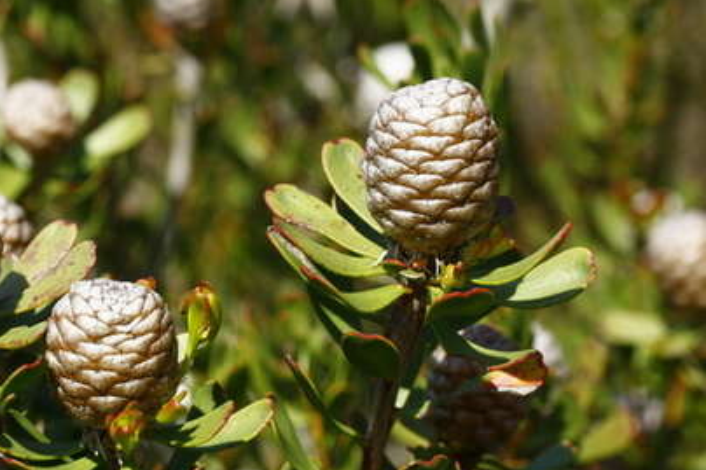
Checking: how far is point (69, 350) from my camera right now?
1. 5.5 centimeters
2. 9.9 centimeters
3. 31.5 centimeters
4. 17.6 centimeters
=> 3.
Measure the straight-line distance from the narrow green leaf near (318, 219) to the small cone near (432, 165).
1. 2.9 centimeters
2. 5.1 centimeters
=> 1.
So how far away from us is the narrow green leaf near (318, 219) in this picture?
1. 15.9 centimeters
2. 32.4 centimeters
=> 2.
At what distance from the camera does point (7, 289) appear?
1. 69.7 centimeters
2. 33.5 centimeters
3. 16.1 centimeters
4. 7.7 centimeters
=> 2.
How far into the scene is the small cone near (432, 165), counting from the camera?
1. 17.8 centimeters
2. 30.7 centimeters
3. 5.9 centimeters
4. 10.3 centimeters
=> 2.
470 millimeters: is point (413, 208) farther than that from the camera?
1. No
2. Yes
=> 1.
